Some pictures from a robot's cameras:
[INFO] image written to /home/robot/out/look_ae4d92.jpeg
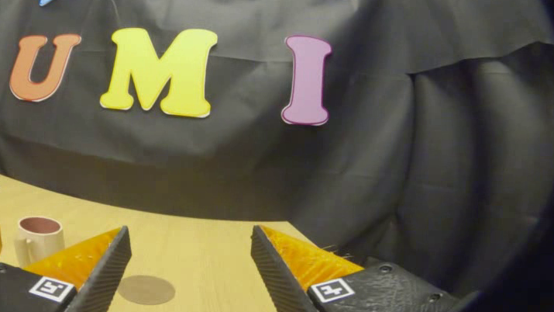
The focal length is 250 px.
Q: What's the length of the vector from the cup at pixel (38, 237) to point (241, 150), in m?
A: approximately 0.586 meters
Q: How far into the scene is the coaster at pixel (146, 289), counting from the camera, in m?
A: approximately 0.332 meters
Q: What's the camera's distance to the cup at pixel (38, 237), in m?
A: approximately 0.225 meters
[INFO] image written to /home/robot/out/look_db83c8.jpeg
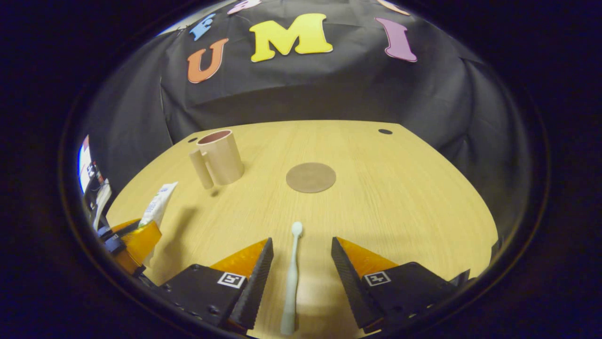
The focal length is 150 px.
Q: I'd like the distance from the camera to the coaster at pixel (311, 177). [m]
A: approximately 0.280 meters
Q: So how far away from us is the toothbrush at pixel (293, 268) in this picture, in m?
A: approximately 0.134 meters
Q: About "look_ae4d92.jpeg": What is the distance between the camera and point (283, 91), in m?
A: approximately 0.725 meters
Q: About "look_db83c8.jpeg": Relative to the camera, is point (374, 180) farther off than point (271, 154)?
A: no
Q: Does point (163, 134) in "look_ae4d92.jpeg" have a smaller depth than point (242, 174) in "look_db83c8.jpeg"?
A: no
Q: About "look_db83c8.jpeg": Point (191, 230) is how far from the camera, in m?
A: approximately 0.176 meters
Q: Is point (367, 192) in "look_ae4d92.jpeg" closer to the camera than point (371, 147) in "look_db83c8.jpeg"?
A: no
